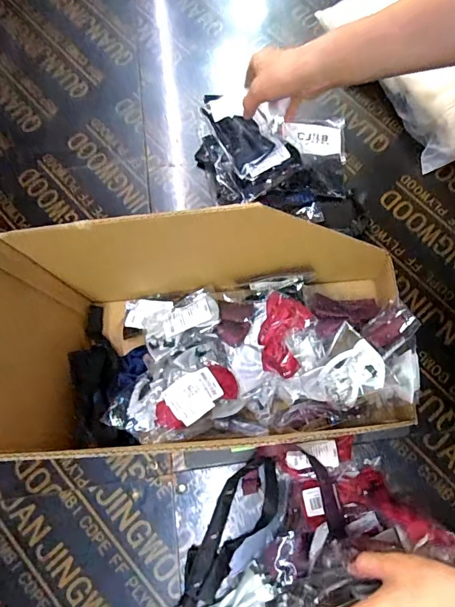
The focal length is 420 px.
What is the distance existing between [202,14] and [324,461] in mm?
747

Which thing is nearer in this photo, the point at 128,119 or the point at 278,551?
the point at 278,551

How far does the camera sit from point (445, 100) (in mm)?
552

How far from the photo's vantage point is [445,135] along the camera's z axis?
1.834ft

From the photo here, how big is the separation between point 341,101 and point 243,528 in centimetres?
61.9

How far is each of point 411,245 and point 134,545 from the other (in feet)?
1.731

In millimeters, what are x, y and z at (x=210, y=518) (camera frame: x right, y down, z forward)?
(-13, 260, 496)

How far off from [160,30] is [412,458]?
0.766 m

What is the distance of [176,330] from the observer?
513 mm

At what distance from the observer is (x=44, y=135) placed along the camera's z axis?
2.384ft

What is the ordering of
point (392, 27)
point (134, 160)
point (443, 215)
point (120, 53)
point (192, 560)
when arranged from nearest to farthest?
point (392, 27) < point (192, 560) < point (443, 215) < point (134, 160) < point (120, 53)

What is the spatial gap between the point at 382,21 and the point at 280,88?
4.66 inches

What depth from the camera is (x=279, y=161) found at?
57.1 centimetres

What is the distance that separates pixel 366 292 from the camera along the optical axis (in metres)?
0.549

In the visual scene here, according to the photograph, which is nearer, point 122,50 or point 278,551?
point 278,551

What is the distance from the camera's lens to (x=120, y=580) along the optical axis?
49.3cm

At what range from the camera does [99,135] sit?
705 millimetres

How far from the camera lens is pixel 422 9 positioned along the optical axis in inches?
15.34

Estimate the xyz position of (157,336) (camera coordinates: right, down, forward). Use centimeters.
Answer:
(-7.6, 4.3, 52.7)

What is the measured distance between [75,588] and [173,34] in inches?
32.32

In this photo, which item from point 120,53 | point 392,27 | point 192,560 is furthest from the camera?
point 120,53

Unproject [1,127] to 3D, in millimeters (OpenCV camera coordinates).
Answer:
(-334, -267, 732)
